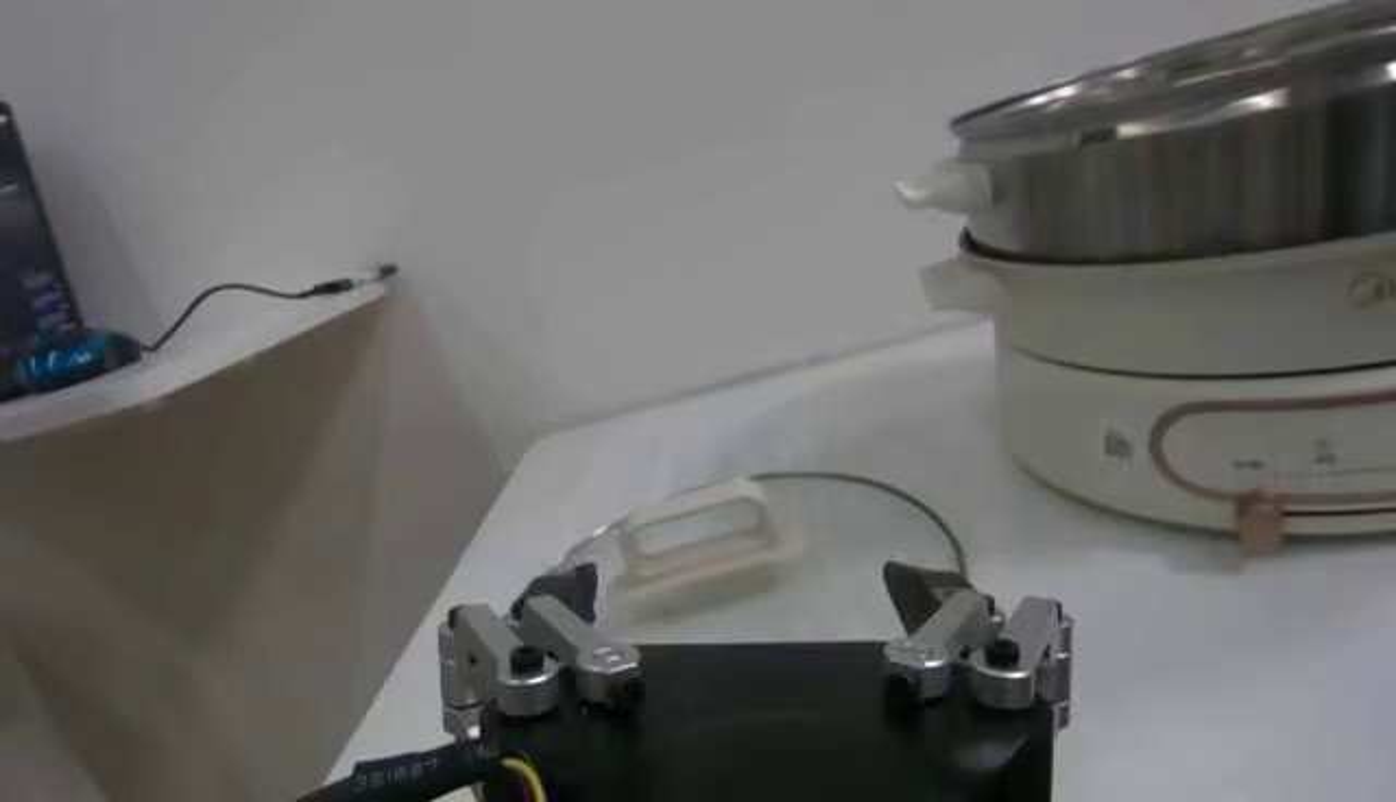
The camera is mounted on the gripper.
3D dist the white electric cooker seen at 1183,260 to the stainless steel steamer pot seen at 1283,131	56 millimeters.
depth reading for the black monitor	746 millimeters.
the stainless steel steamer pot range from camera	272 millimeters.
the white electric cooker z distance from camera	305 millimeters.
